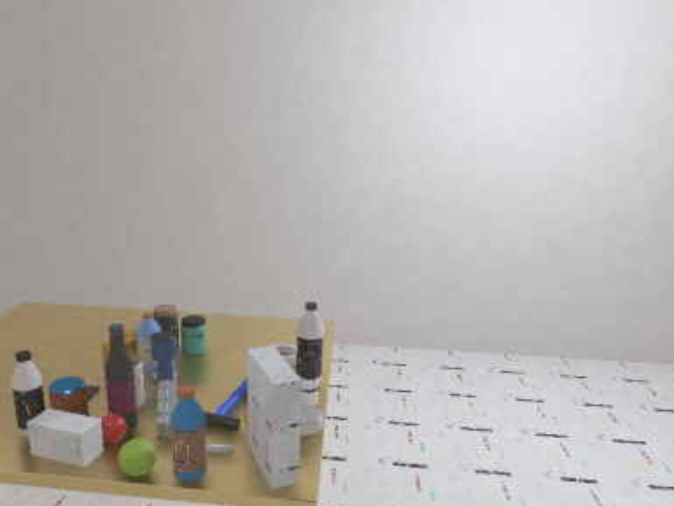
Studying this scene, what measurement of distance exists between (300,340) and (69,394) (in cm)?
55.5

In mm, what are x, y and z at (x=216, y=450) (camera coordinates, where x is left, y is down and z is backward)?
(241, 398, -1073)

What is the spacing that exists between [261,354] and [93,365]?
2.120ft

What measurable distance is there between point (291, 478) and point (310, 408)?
0.748 feet

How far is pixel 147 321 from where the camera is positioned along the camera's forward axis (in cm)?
141.0

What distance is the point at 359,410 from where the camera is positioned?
2.743 meters

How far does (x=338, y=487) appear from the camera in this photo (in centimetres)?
214.0

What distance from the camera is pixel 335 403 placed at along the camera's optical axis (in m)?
2.796

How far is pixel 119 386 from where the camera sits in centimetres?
110.6

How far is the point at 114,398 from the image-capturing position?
1111mm

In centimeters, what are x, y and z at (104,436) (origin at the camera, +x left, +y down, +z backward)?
(46.9, 37.3, -106.1)

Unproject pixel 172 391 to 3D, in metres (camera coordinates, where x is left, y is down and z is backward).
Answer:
(0.380, 0.323, -1.241)

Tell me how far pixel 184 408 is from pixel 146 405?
332 mm

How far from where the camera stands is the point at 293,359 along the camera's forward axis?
150.5cm

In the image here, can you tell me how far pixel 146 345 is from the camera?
4.614 feet

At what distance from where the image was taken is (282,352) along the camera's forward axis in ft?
5.194
